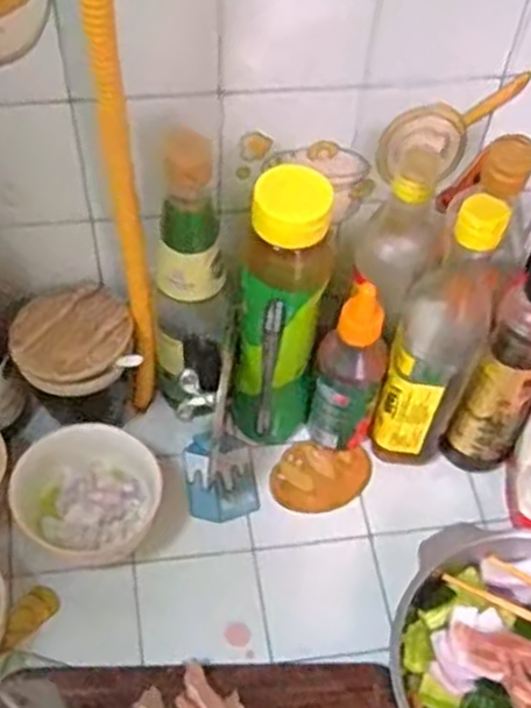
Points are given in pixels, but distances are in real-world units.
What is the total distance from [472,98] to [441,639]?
0.394 m

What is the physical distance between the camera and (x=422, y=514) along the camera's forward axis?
68.7cm

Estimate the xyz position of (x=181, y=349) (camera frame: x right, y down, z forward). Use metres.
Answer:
(-0.069, 0.001, 0.668)

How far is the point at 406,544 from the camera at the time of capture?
0.668 m

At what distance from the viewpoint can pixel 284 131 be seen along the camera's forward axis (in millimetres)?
628

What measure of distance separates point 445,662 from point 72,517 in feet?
1.023

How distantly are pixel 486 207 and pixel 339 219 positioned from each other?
0.176 metres

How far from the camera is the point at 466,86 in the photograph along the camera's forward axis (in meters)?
0.629

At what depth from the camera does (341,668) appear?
0.572 metres

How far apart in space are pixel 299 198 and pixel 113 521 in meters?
0.285

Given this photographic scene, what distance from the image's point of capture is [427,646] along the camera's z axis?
59.7 centimetres

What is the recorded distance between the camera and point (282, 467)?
0.707 meters

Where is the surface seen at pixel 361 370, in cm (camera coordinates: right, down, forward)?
(7.4, 1.8, 64.4)

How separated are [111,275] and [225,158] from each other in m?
0.140

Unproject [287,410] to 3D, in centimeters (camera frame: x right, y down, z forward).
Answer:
(1.8, 5.4, 72.7)

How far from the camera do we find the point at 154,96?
1.917ft

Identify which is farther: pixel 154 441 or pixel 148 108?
pixel 154 441

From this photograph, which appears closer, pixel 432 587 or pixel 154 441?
pixel 432 587

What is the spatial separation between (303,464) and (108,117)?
324 mm

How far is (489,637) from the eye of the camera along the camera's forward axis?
595 mm
